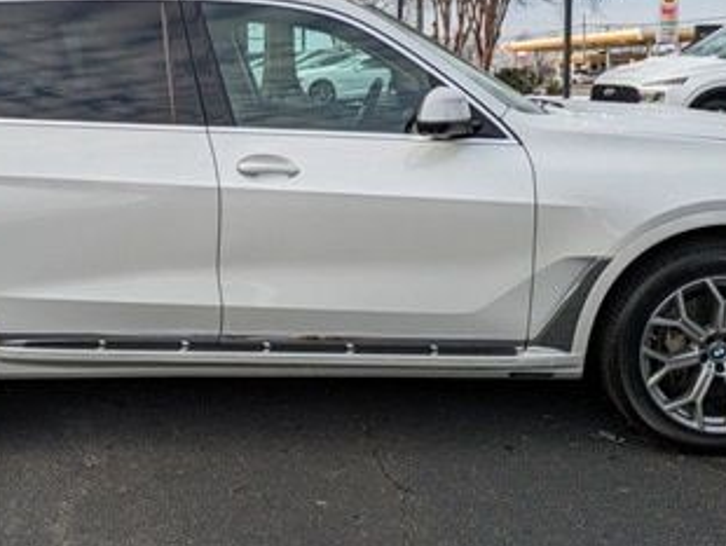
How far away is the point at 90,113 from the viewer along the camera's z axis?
3688 mm

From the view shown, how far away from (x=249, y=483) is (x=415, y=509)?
59cm

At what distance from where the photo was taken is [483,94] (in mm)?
3875

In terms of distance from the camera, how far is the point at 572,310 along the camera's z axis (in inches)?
151

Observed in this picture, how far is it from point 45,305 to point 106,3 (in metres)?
1.16

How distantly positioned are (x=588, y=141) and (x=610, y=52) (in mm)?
55252

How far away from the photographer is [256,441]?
157 inches

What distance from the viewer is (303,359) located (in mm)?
3804

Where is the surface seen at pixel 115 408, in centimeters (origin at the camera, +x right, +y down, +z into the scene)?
(-104, 57, 430)

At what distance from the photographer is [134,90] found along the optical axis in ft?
12.2

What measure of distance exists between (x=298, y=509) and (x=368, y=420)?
81 cm

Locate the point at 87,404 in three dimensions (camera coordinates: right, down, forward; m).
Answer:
(-1.18, 0.56, 4.35)

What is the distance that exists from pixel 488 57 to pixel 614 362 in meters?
32.2

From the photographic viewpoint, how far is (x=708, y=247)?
3.85 m

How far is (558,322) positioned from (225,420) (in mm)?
1382

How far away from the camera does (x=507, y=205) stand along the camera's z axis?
3.73m

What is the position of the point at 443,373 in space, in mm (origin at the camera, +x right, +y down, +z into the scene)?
(294, 370, 3885)

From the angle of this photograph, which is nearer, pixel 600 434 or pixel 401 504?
pixel 401 504

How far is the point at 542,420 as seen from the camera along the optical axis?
14.1 feet
